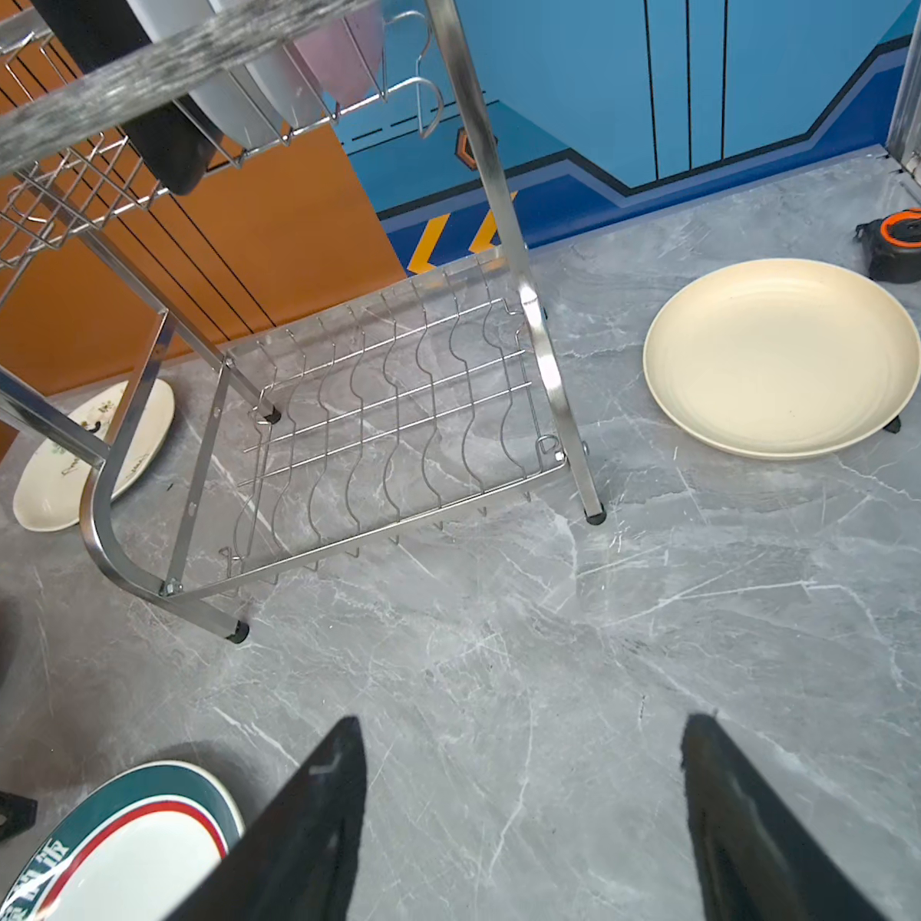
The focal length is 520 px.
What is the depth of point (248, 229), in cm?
60.6
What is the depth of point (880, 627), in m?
0.310
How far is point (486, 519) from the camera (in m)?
0.428
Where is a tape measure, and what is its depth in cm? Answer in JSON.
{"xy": [906, 241], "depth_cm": 42.4}
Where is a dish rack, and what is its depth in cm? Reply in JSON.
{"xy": [405, 414], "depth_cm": 51.9}
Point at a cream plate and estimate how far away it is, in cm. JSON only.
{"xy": [52, 484], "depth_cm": 60.2}
